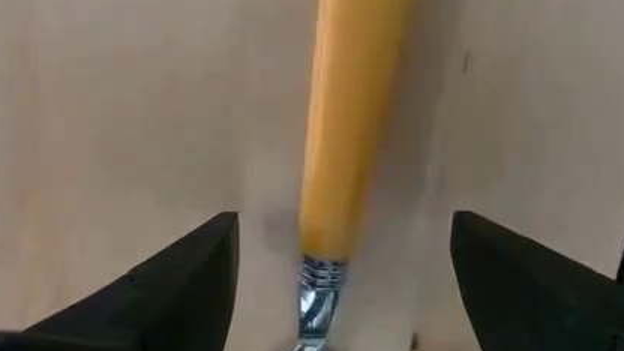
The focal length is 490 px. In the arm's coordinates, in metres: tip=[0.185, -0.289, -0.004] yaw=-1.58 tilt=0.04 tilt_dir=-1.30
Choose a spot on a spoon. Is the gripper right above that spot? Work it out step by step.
Spoon: pixel (348, 134)
Going straight down, the gripper lands at: (348, 219)
Error right in the picture ≈ 0.000 m
Error up in the picture ≈ 0.021 m
Picture right, in the arm's axes = (cos(yaw), sin(yaw)) = (cos(-1.58), sin(-1.58)) = (-0.009, -1.000)
Picture up, in the arm's axes = (-sin(yaw), cos(yaw)) = (1.000, -0.009)
Move = error right × picture right + error up × picture up = 0.000 × (-0.009, -1.000) + 0.021 × (1.000, -0.009) = (0.021, 0.000) m
Target = tip + move = (0.185, -0.289) + (0.021, 0.000) = (0.206, -0.289) m
Distance to move = √(0.021² + 0.000²) = 0.021 m
Lined up (within 0.02 m)? 0.021 ≥ 0.02, so no
